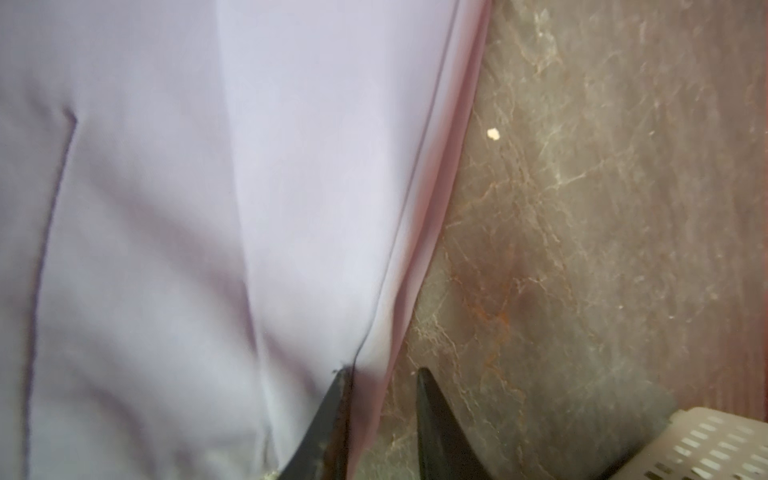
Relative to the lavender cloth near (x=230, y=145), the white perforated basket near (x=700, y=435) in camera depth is farther.
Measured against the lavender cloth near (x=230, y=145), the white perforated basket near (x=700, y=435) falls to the right in the image.
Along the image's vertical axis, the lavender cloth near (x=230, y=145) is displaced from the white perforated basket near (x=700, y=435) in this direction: up.
